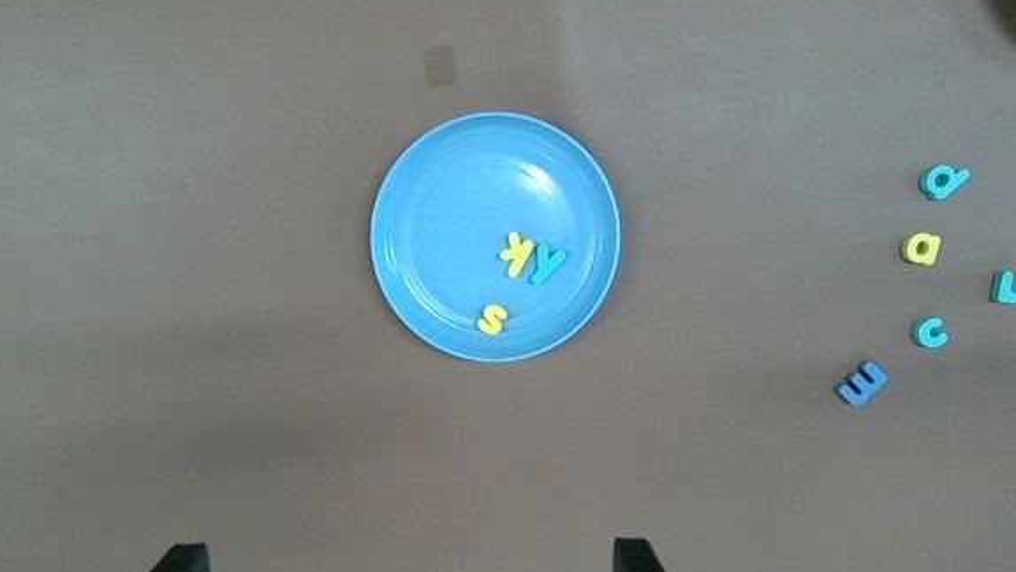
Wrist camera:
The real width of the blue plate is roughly twenty centimetres.
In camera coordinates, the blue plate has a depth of fifty-six centimetres.
